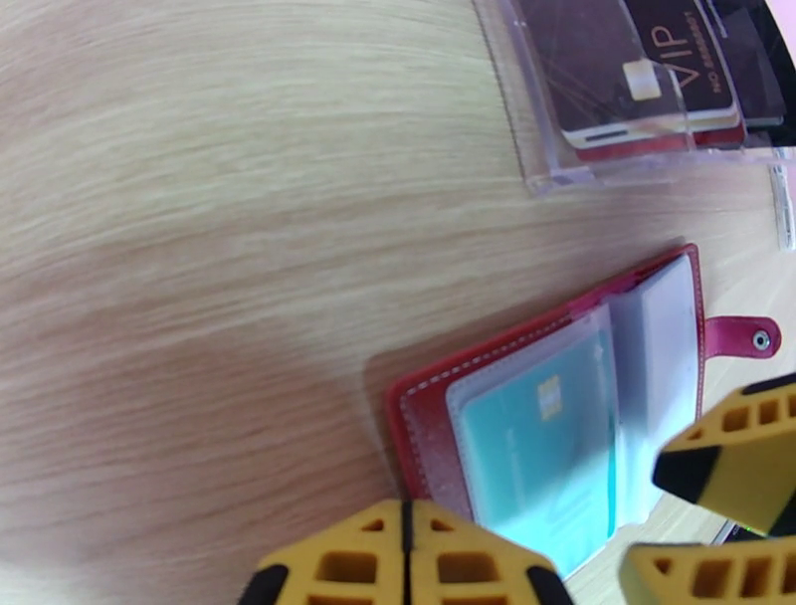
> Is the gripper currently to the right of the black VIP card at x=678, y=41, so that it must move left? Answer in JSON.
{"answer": false}
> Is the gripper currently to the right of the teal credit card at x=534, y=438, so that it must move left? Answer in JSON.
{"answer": false}
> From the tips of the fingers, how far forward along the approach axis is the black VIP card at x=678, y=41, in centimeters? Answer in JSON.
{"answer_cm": 4.3}
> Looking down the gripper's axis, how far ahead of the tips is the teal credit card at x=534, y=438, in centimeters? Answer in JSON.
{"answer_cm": 1.9}
